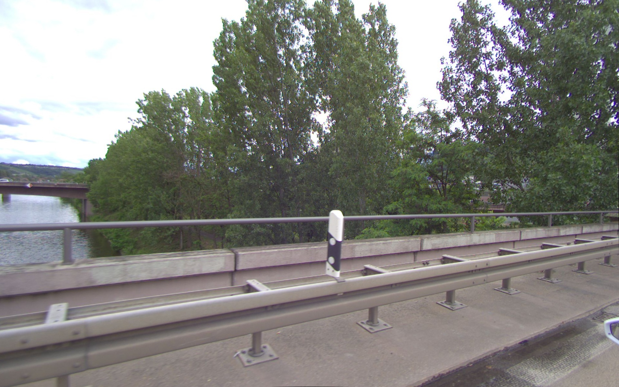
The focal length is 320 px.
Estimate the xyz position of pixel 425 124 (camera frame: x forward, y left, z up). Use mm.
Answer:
(14492, -5185, 3152)

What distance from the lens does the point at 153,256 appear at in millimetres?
48089

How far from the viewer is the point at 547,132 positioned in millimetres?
11157

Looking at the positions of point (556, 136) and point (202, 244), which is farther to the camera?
point (202, 244)

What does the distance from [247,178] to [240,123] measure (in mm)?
6183

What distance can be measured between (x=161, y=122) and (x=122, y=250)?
91.2 ft

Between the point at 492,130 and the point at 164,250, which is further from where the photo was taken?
the point at 164,250

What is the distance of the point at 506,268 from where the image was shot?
161 inches

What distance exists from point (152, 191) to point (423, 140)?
39.1 metres

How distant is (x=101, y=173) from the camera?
76289mm

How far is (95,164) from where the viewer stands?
2962 inches

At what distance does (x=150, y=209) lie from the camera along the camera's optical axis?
44.5 metres

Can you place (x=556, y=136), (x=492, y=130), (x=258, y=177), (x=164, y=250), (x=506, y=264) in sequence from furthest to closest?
(x=164, y=250)
(x=258, y=177)
(x=492, y=130)
(x=556, y=136)
(x=506, y=264)

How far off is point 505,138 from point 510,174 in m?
2.44

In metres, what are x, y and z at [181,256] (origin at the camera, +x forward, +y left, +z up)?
(46.36, 18.99, -8.51)

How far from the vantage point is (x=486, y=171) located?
43.4 ft

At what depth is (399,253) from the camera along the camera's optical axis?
16.4 ft

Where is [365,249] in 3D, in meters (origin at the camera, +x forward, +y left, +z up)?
(4.44, -0.76, -0.72)

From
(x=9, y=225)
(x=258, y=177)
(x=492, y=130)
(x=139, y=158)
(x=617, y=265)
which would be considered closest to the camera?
(x=9, y=225)

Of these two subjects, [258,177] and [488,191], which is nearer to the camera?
[488,191]

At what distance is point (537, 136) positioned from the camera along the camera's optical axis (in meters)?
11.3

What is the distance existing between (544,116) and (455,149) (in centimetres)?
327

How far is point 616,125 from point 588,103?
2.24 meters
